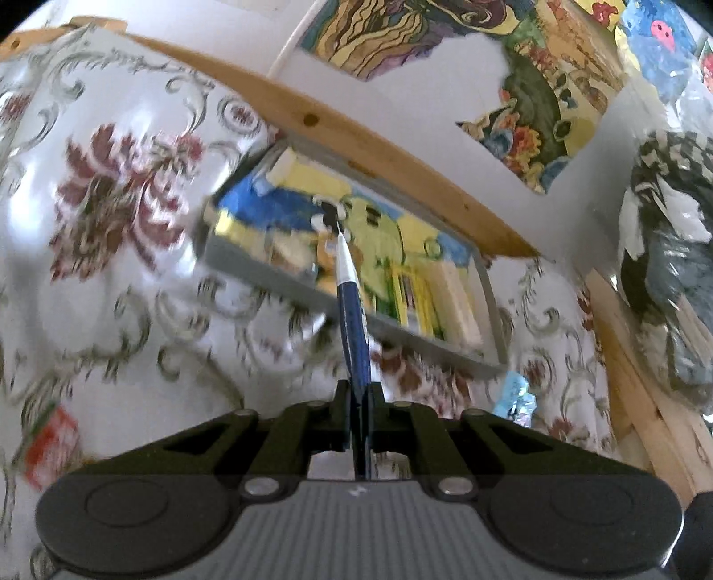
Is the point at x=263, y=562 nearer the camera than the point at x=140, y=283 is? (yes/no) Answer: Yes
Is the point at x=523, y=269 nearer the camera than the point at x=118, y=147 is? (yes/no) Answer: No
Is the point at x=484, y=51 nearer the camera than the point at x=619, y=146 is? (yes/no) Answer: Yes
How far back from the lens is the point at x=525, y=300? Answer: 0.454 metres
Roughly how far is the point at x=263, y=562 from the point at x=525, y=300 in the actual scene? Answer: 0.496 metres
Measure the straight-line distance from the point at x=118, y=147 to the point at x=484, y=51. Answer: 0.538 metres
